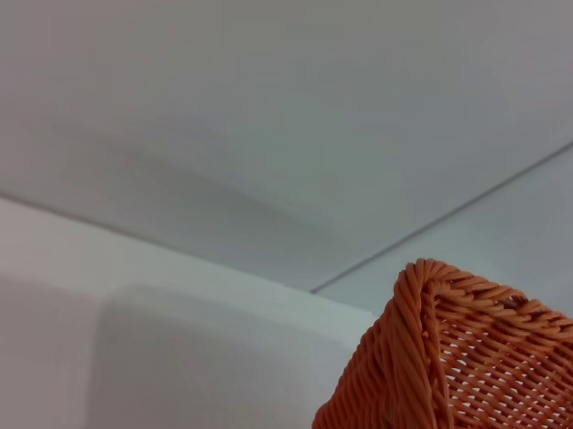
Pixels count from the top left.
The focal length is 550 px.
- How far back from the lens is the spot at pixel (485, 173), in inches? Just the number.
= 15.5
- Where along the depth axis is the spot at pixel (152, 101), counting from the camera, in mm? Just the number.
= 279
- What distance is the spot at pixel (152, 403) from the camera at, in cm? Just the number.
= 31.7
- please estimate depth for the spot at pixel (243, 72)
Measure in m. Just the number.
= 0.275
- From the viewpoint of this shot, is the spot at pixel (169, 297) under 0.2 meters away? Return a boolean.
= false
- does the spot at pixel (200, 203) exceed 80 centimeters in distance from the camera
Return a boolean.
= false
